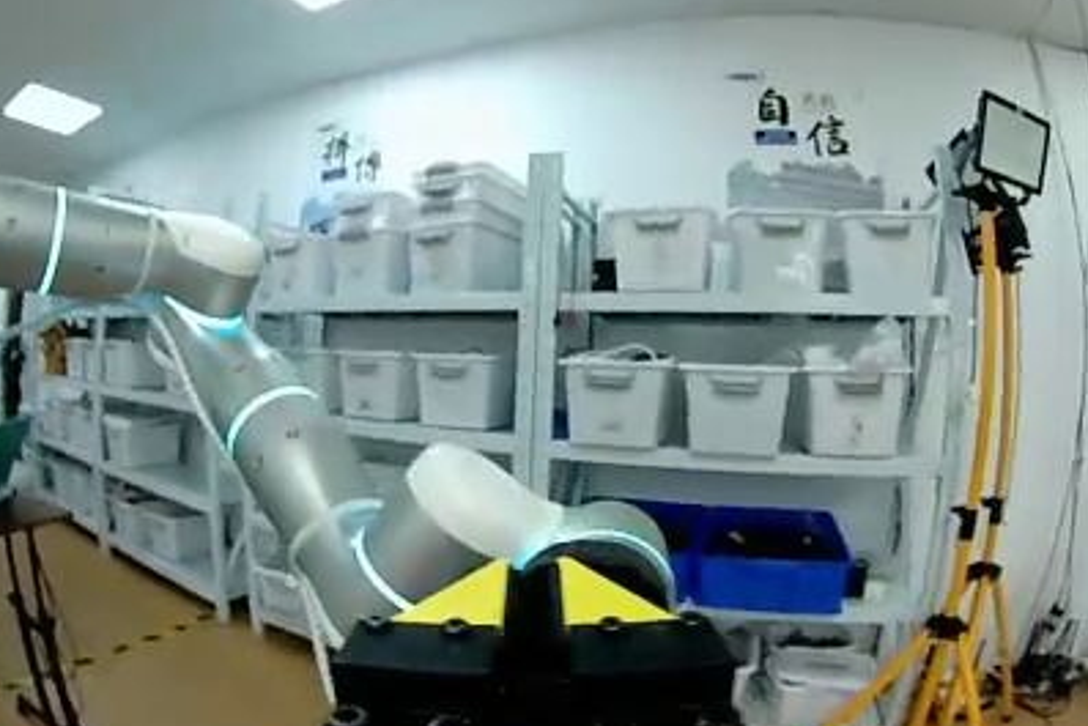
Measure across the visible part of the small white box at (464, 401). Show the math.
Actual span ≈ 22.7 cm
Edges: (464, 354), (464, 428)
Apparent span = 428 - 354 = 74 px
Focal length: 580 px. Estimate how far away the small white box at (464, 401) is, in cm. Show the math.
Distance from the camera = focal length * actual span / apparent span = 580 * 22.7 / 74 = 177.9 cm
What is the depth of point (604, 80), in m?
2.162
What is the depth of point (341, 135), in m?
2.600
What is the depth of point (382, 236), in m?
1.846
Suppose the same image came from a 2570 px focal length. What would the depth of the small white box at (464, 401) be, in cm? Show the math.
Distance from the camera = focal length * actual span / apparent span = 2570 * 22.7 / 74 = 788.4 cm
